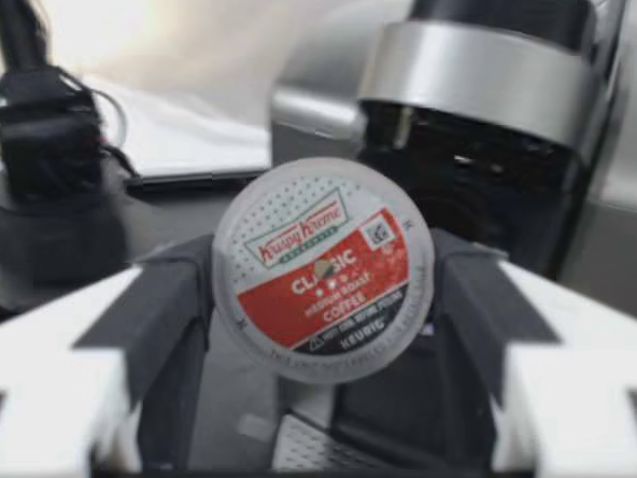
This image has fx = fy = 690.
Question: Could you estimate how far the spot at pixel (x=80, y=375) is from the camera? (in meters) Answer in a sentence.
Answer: Relative to the camera, the spot at pixel (x=80, y=375) sits at a depth of 0.067 m.

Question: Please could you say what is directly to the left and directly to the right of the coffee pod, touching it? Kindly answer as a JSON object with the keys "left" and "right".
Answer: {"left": "gripper finger", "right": "gripper finger"}

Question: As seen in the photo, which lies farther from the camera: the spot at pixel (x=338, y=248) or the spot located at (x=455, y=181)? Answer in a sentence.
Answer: In this photo, of the spot at pixel (x=338, y=248) and the spot located at (x=455, y=181), the more distant one is the spot located at (x=455, y=181).

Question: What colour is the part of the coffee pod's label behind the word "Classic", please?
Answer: Red

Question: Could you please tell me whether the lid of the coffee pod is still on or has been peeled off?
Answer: The lid is still on the coffee pod.

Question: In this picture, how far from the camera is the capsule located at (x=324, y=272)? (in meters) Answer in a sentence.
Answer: The capsule located at (x=324, y=272) has a depth from the camera of 0.121 m.

